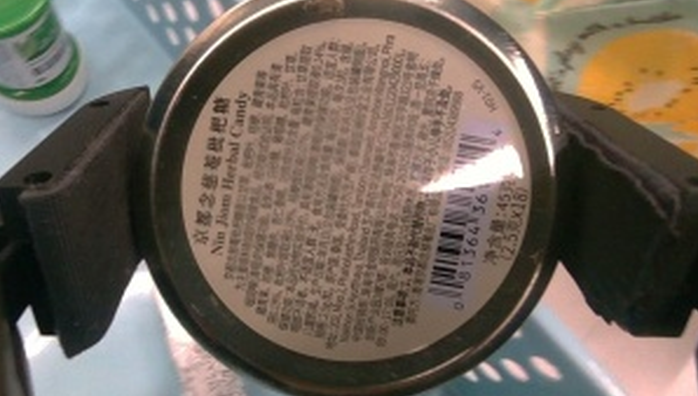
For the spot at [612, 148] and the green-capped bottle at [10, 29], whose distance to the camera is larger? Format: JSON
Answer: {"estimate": "green-capped bottle at [10, 29]"}
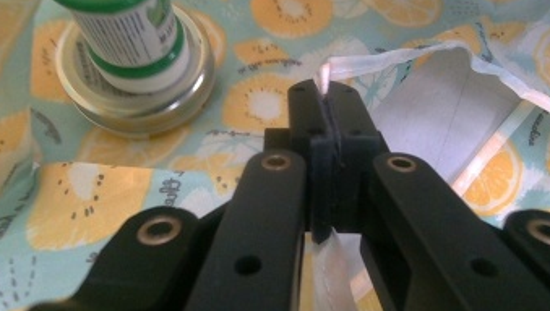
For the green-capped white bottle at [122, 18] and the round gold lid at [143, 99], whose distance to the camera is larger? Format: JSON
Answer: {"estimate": "round gold lid"}
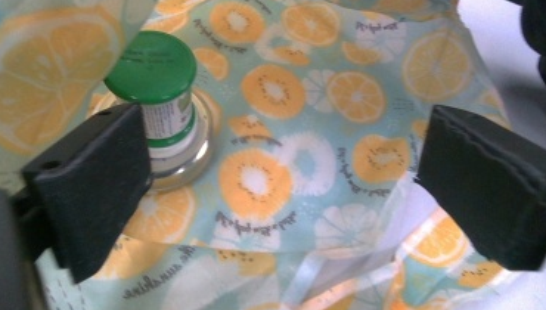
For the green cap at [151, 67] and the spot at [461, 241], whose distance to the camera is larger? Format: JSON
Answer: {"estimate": "spot at [461, 241]"}
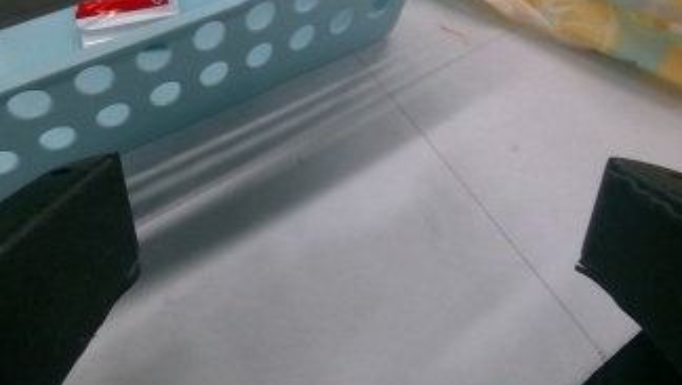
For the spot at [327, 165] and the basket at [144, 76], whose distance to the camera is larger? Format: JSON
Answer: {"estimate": "spot at [327, 165]"}
